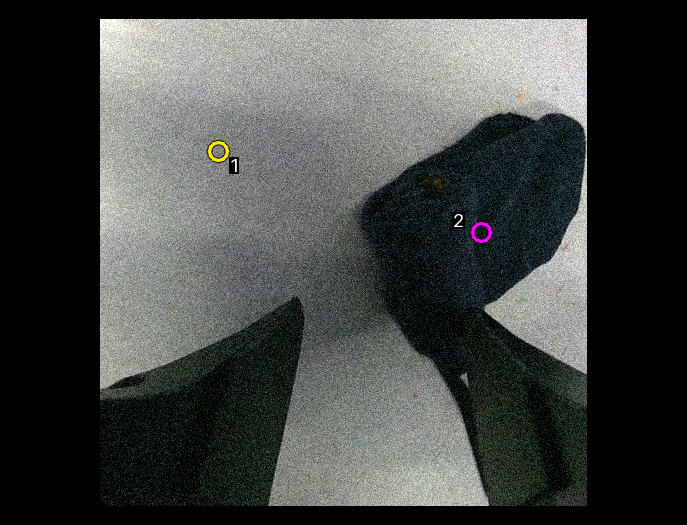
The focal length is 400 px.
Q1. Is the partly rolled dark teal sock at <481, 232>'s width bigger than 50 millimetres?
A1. yes

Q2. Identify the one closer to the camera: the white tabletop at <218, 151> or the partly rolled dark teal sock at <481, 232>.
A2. white tabletop

